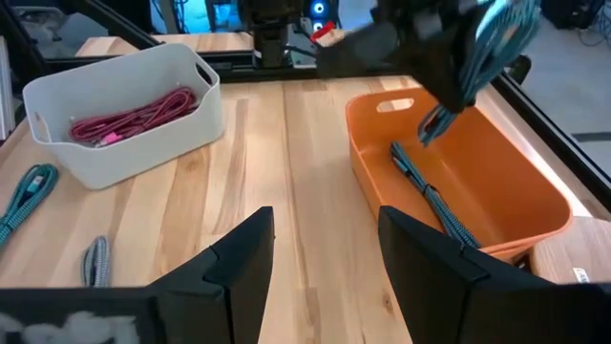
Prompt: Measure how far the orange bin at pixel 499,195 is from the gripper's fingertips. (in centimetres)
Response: Around 28.3 cm, I'd say.

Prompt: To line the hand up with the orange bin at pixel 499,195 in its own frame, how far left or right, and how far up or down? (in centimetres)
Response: It's 19.1 cm to the right and 8.1 cm down.

